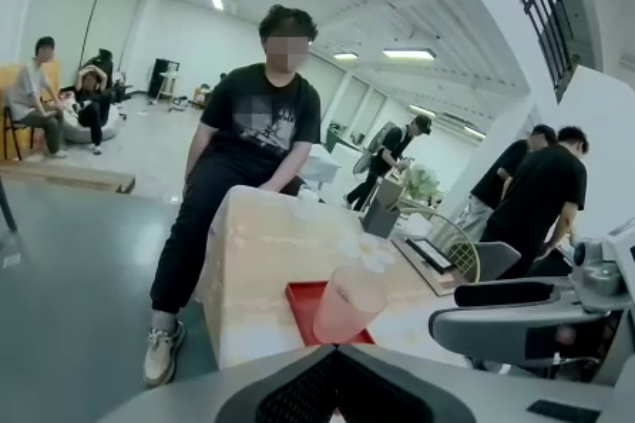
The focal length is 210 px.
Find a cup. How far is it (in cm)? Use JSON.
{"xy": [339, 316], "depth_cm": 24.8}
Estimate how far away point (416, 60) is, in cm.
340.1
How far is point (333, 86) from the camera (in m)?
5.25
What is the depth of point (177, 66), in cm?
328.8
